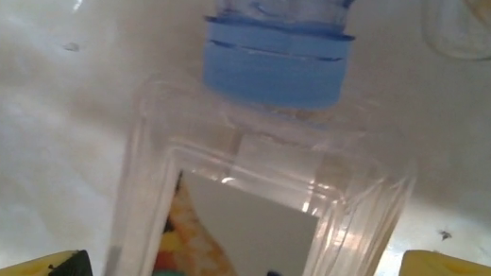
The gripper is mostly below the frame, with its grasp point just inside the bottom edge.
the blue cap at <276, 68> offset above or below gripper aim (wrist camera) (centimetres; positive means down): -5.1
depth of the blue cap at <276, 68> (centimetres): 7.4
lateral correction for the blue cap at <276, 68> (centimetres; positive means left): -0.6
